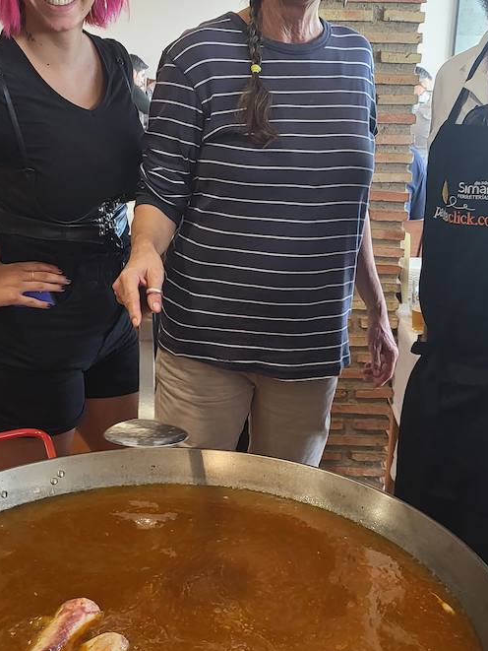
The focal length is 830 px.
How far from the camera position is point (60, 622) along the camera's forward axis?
3.63 ft

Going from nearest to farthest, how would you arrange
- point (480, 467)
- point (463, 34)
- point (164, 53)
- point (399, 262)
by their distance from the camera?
1. point (480, 467)
2. point (164, 53)
3. point (399, 262)
4. point (463, 34)

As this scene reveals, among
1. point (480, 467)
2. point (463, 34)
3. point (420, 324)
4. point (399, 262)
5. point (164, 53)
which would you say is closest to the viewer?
point (480, 467)

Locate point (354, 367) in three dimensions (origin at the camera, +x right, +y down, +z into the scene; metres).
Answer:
(0.43, 0.16, 3.24)

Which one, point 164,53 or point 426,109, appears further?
point 426,109

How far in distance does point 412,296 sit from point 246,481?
1562 mm

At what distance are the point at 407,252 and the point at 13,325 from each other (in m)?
1.86

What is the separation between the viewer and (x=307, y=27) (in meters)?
1.77

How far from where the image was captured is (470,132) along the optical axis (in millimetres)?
1507

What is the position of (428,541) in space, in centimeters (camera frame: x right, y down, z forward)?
(28, 32, 126)

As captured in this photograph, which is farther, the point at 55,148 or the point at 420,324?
the point at 420,324

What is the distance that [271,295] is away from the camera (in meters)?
1.77

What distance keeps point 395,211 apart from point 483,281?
72.5 inches

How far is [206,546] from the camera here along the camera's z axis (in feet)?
4.25

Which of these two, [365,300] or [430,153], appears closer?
[430,153]

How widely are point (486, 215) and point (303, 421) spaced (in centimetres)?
68

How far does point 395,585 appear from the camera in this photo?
121 cm

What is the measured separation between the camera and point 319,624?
115cm

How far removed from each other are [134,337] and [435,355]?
0.79 metres

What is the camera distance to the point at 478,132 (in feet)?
4.88

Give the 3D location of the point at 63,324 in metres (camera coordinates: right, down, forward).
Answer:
(-0.41, 0.00, 1.87)

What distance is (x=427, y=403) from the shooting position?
163cm

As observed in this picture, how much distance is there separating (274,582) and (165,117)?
3.16 ft
